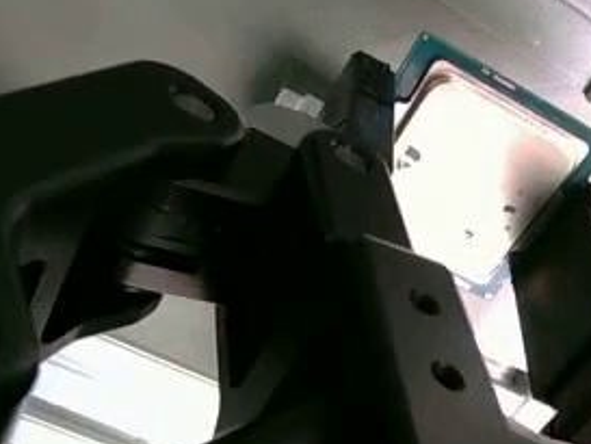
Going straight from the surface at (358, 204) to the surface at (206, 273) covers 0.02 metres.
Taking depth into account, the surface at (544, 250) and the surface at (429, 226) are 0.02 metres apart.
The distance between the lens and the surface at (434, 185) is 0.15 metres.
